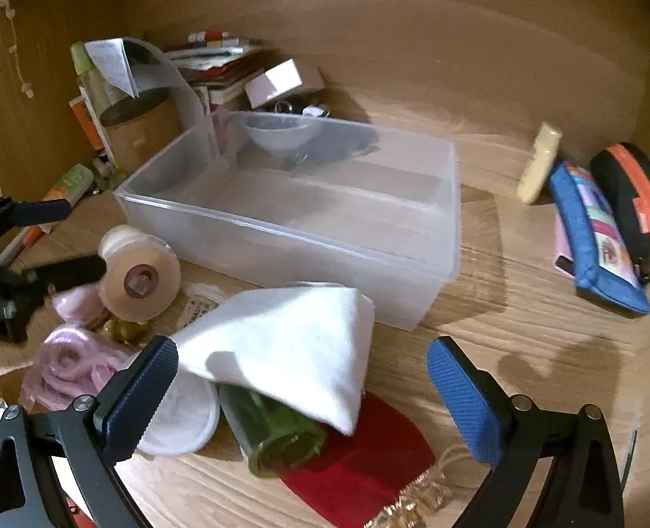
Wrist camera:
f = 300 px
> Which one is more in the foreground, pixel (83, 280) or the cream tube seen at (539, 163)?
Pixel (83, 280).
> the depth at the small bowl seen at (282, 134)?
11.5 inches.
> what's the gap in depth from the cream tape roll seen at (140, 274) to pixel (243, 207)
4.3 inches.
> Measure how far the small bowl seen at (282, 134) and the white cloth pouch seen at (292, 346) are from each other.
9.6 inches.
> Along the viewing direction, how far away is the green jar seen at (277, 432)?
4.4 inches.
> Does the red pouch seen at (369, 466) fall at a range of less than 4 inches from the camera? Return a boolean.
False
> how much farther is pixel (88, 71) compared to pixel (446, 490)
3.4 inches.
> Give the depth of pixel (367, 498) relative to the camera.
4.9 inches.
